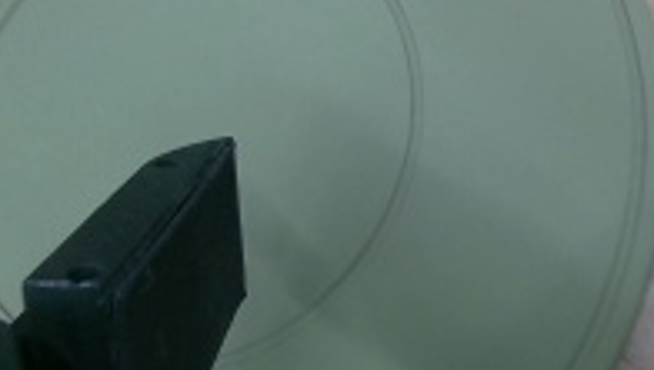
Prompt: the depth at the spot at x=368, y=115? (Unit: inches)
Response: Approx. 4.9 inches.

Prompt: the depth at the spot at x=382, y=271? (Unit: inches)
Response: Approx. 4.7 inches.

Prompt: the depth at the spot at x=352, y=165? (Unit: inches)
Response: Approx. 4.9 inches.

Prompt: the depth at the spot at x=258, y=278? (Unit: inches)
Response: Approx. 4.2 inches.

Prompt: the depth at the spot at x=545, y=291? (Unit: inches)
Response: Approx. 4.4 inches.

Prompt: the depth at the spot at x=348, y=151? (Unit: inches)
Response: Approx. 4.9 inches.

